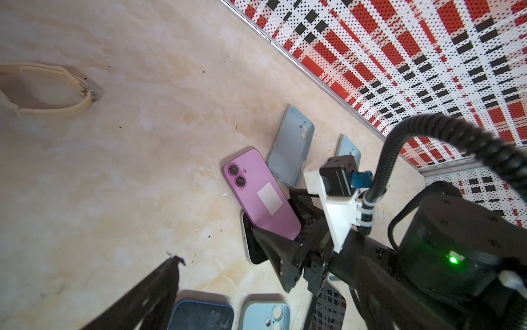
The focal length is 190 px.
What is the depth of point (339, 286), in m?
0.343
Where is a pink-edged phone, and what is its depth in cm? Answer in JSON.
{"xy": [249, 178], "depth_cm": 27.8}
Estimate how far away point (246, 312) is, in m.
0.234
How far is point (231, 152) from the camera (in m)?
0.283
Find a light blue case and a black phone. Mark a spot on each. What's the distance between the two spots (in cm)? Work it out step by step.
Light blue case: pixel (288, 155), depth ≈ 34.7 cm
Black phone: pixel (255, 253), depth ≈ 25.7 cm
Offset across the image ≈ 14.2 cm
Depth offset = 34.7 - 25.7 = 9.0 cm
Distance = √(offset across the image² + depth offset²) = √(14.2² + 9.0²) = 16.8 cm
